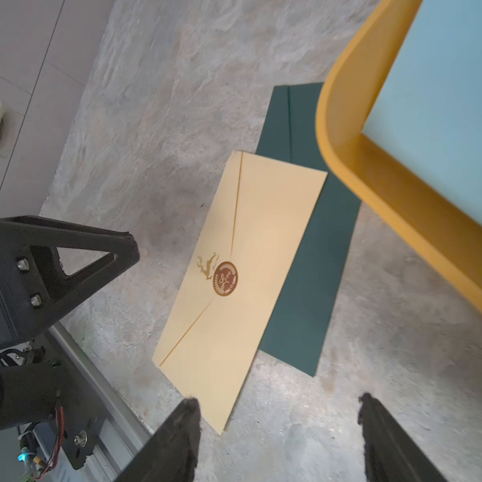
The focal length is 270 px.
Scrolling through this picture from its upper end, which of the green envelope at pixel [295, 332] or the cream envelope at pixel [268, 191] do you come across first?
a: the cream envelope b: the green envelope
a: the cream envelope
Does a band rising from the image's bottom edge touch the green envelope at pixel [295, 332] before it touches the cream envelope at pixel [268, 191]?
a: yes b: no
a: yes
